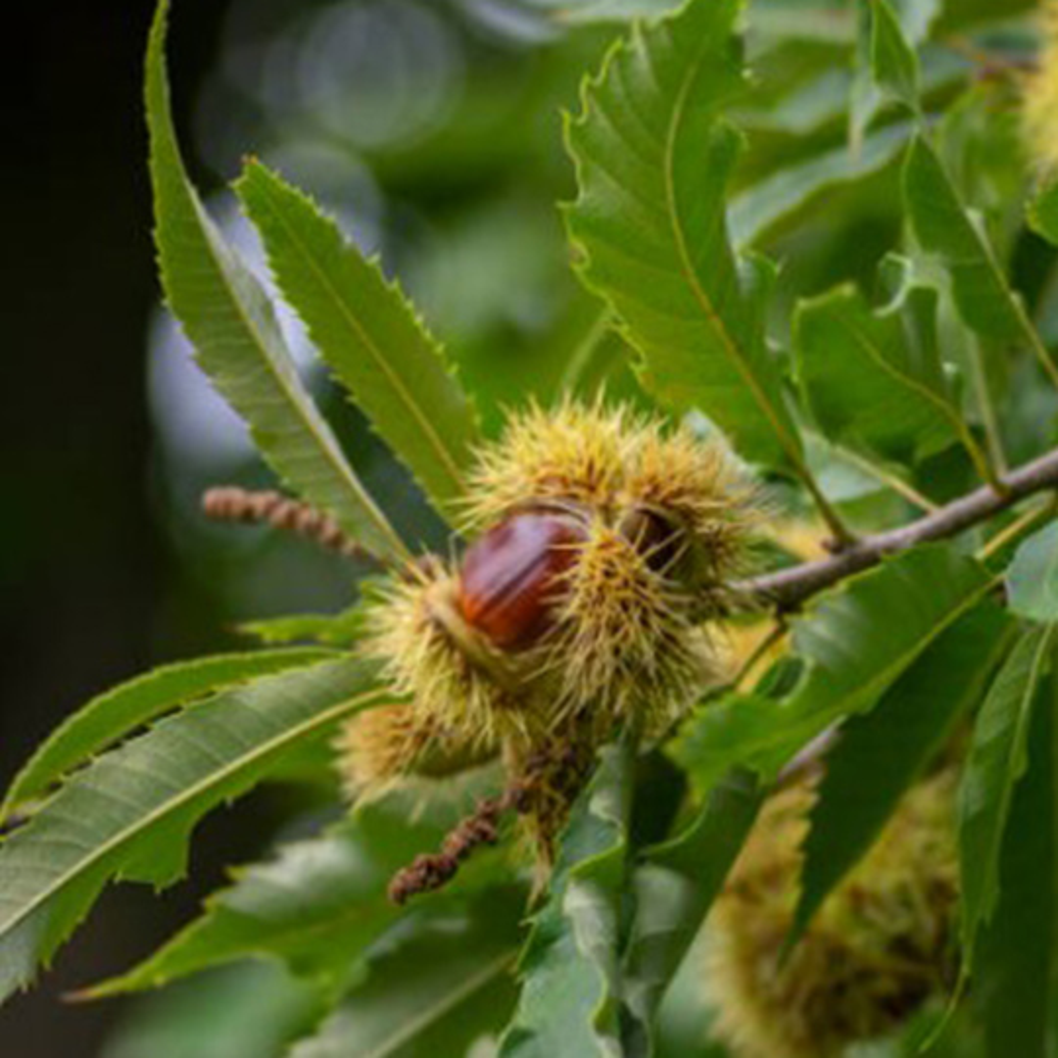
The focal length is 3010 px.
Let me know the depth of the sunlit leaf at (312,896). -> 60.8 cm or so.
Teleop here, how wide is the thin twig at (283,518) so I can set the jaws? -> The thin twig at (283,518): about 0.6 cm.
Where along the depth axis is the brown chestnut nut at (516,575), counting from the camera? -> Roughly 50.4 cm.
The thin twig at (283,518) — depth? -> Estimated at 56.6 cm.
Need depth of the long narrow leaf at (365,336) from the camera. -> Somewhere near 53.6 cm.
